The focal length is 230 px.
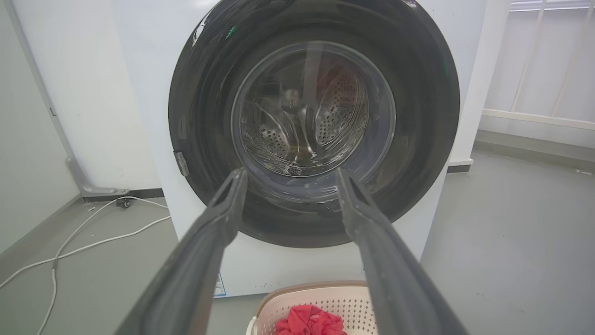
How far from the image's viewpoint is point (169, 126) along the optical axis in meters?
0.38

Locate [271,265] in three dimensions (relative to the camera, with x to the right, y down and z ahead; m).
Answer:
(-0.057, 0.260, 0.569)

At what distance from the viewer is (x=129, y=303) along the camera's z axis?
2.009ft

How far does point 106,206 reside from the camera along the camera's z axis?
1.07m

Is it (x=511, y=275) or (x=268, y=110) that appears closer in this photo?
(x=268, y=110)

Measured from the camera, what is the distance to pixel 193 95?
36.4 centimetres

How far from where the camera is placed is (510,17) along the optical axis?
1.29 meters

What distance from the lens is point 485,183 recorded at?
112.2 centimetres

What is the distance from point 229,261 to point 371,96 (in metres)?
0.49

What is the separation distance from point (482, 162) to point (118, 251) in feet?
6.10

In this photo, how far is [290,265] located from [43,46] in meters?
1.17

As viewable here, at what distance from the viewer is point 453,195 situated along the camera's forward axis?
105.0 centimetres

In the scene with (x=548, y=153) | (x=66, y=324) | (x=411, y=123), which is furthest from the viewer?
(x=548, y=153)

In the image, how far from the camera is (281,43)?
0.36 m

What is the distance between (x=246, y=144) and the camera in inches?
18.14

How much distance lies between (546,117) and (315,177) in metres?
1.80

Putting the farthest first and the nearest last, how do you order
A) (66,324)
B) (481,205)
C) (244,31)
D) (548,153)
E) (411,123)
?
1. (548,153)
2. (481,205)
3. (66,324)
4. (411,123)
5. (244,31)

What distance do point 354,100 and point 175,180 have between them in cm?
38.8

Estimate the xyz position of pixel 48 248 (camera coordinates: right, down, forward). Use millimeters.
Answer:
(-943, 336, 830)

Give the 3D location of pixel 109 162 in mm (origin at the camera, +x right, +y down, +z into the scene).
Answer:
(-843, 4, 1021)

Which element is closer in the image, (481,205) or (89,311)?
(89,311)

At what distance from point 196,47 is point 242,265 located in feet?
1.58

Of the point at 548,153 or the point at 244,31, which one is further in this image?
the point at 548,153
